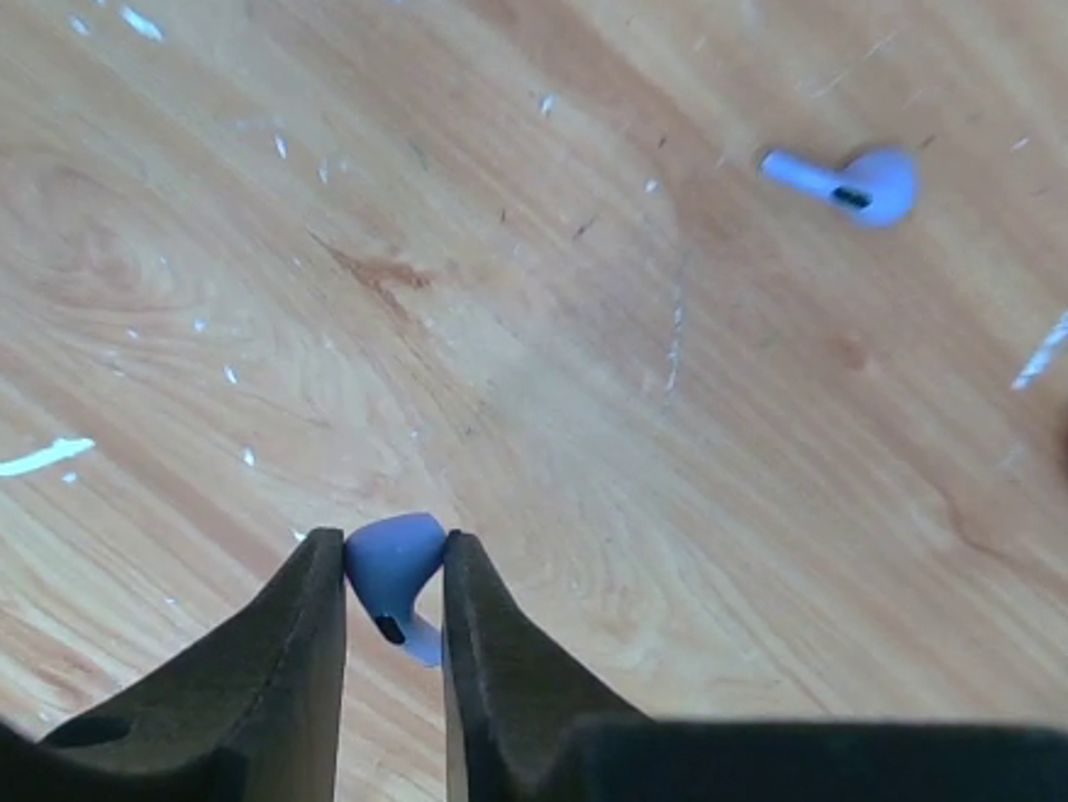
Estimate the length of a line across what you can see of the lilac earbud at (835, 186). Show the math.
Physical span ≈ 2.7 cm
Opposite edges: (788, 186), (918, 186)
Apparent span = 918 - 788 = 130 px
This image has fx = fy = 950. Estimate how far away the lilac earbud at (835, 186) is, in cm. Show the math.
Distance = focal length × physical span / apparent span = 950 × 2.7 / 130 = 19.7 cm
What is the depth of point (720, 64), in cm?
20.3
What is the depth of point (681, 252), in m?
0.217
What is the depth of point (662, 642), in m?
0.252
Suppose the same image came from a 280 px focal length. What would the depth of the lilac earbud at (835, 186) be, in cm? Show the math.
Distance = focal length × physical span / apparent span = 280 × 2.7 / 130 = 5.8 cm
